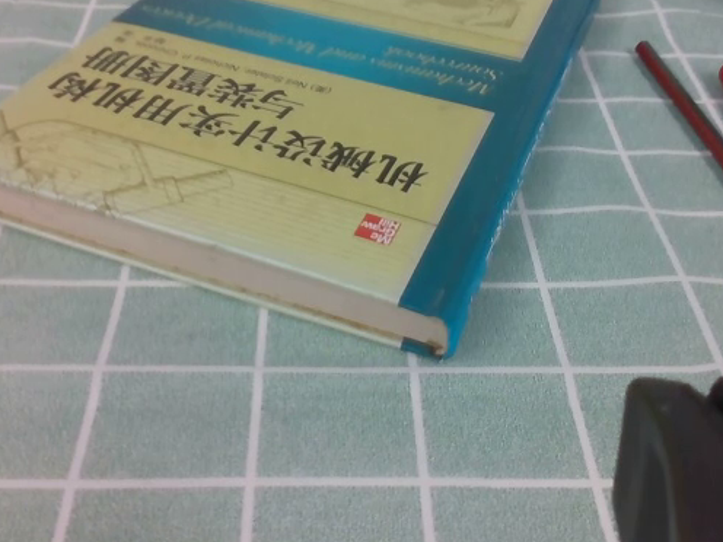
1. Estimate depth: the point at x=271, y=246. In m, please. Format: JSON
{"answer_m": 0.268}
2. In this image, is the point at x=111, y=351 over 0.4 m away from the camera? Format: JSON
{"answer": false}
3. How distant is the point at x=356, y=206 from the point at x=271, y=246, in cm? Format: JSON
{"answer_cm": 3.3}
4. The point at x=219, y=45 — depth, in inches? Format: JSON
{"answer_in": 14.0}
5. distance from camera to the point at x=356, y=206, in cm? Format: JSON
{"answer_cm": 28.3}
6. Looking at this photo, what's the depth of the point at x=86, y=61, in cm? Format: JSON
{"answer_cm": 34.2}
